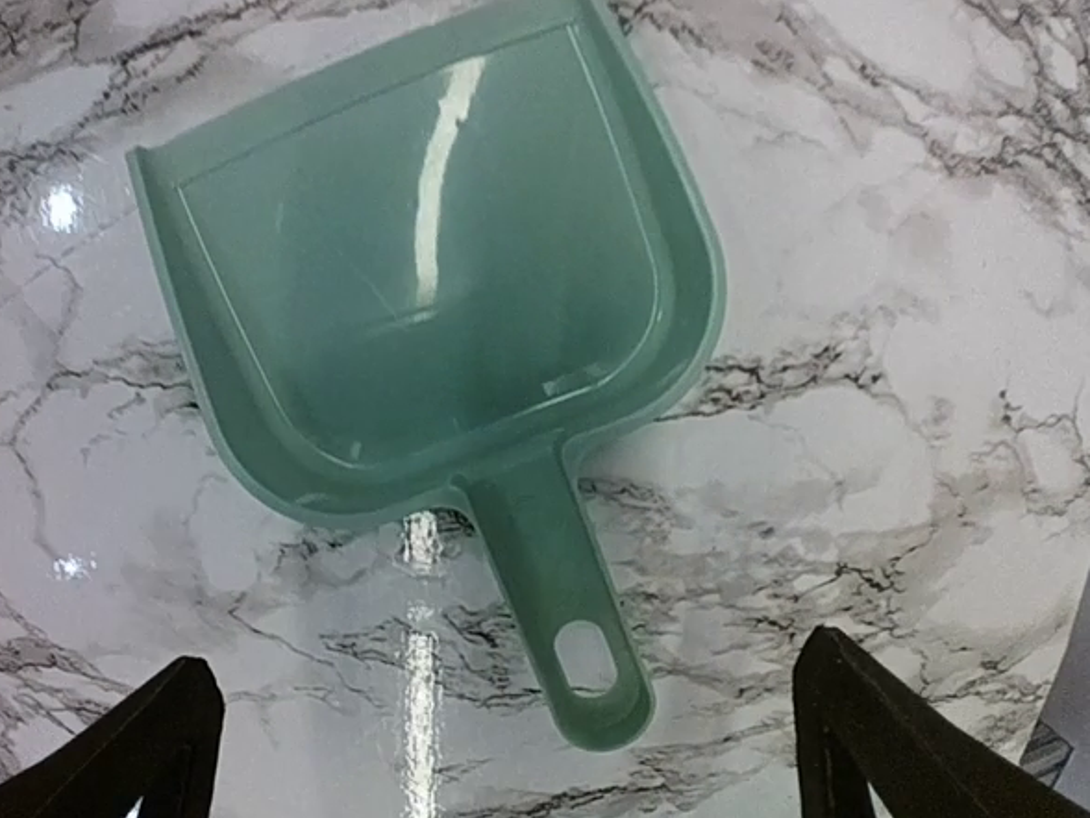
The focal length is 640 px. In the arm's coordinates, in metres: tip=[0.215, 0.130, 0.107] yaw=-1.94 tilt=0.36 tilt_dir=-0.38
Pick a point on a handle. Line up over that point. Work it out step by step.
Handle: at (528, 511)
Spot straight below the gripper: (486, 563)
Offset right in the picture ≈ 0.011 m
Offset up in the picture ≈ 0.014 m
Picture right, in the arm's axes = (cos(yaw), sin(yaw)) = (cos(-1.94), sin(-1.94)) = (-0.361, -0.933)
Picture up, in the arm's axes = (-sin(yaw), cos(yaw)) = (0.933, -0.361)
Move = offset right * picture right + offset up * picture up = 0.011 * (-0.361, -0.933) + 0.014 * (0.933, -0.361) = (0.009, -0.015) m
Target = tip + move = (0.215, 0.130) + (0.009, -0.015) = (0.224, 0.115) m
Length of the move = sqrt(0.009^2 + (-0.015)^2) = 0.017 m
Lined up before the move (within 0.02 m)? 0.017 < 0.02, so yes
